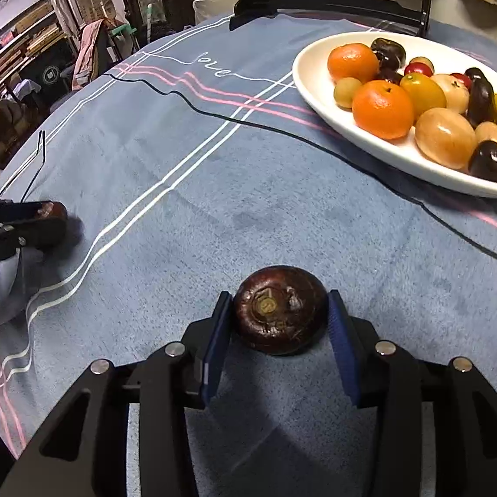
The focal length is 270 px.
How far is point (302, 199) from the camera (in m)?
0.161
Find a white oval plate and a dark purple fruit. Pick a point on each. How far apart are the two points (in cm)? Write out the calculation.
White oval plate: pixel (336, 118), depth ≈ 14.5 cm
Dark purple fruit: pixel (281, 304), depth ≈ 10.9 cm
Difference across the image ≈ 10.2 cm
Depth difference = 14.5 − 10.9 = 3.6 cm
Total distance = √(difference across the image² + depth difference²) = √(10.2² + 3.6²) = 10.8 cm
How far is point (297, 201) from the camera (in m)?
0.161
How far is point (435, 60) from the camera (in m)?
0.230
